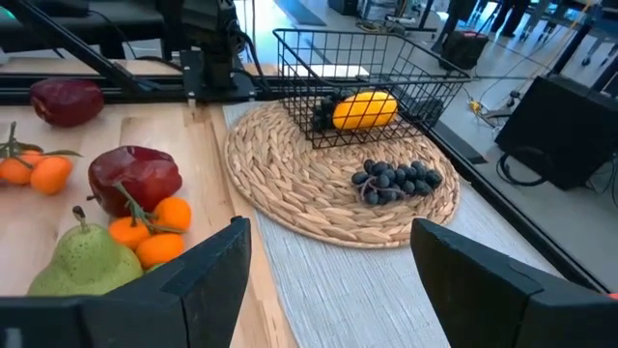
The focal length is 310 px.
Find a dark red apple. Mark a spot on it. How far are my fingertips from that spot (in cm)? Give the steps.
Where the fingertips would meet: at (337, 229), depth ≈ 10.9 cm
Dark red apple: at (65, 98), depth ≈ 42.8 cm
Forward = object depth − fingertip depth = 42.8 − 10.9 = 31.9 cm
Right of the fingertips ≈ -34.4 cm
Down from the fingertips ≈ -12.6 cm
Total distance = √(forward² + right² + down²) = √(31.9² + (-34.4)² + (-12.6)²) = 48.6 cm
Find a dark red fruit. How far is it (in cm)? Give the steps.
Position in the image: (140, 167)
Edges: (122, 147), (146, 211)
Apparent size = √((146 − 122)² + (211 − 147)²) = 68 px
True size ≈ 7.4 cm
Depth = focal length × true size ÷ apparent size = 310 × 7.4 ÷ 68 = 33.7 cm
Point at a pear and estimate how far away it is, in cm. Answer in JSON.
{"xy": [93, 266], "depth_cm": 22.9}
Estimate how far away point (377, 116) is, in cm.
50.5
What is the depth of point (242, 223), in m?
0.100
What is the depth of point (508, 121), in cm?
226.8
